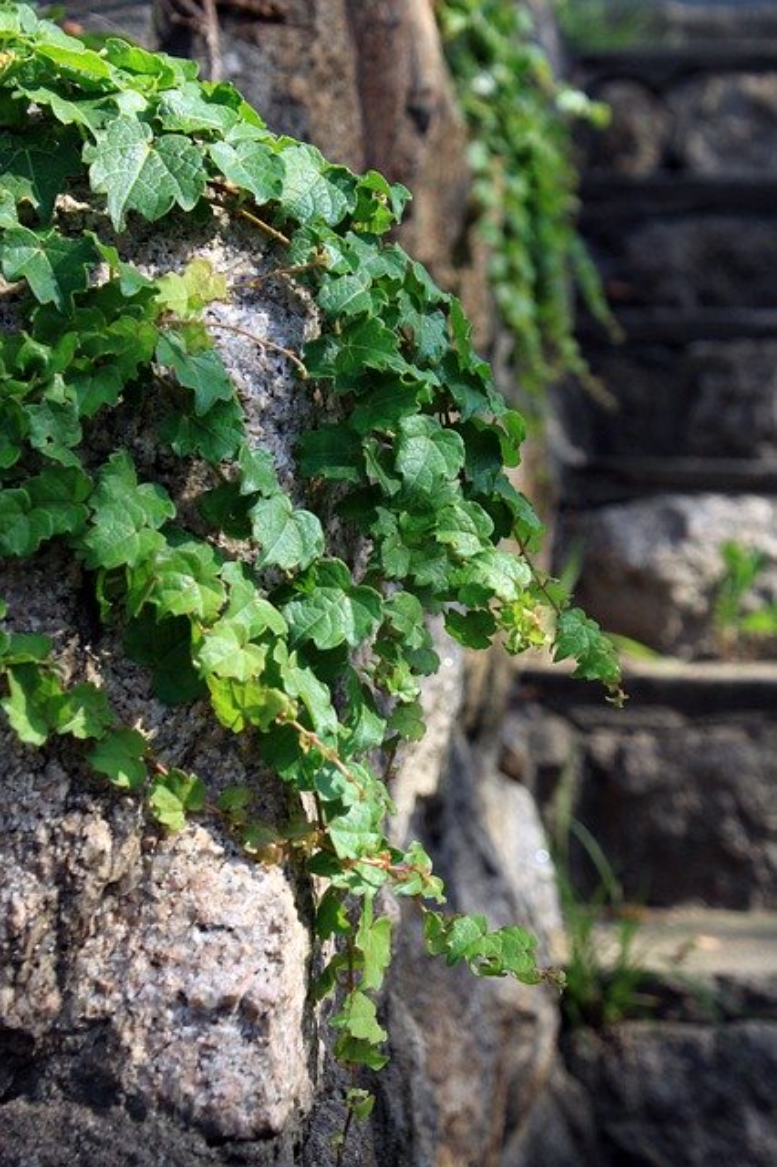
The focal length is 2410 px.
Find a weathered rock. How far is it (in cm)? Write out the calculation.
Position in the image: (630, 132)
Endpoints: (619, 174), (639, 82)
Span in the image = √((639 - 619)² + (174 - 82)²) = 94 px
Real span ≈ 15.0 cm
Depth = focal length · real span / span in the image = 2410 · 15.0 / 94 = 384.6 cm
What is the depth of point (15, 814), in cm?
186.7
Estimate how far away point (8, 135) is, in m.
1.920
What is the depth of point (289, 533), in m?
1.897
